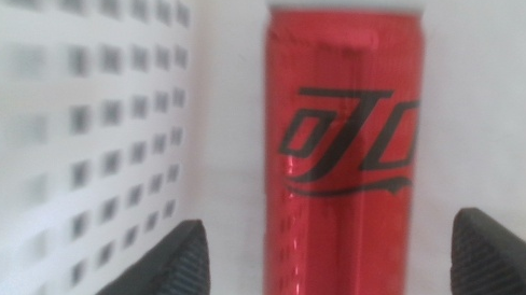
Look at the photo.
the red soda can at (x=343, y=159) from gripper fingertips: 5 cm
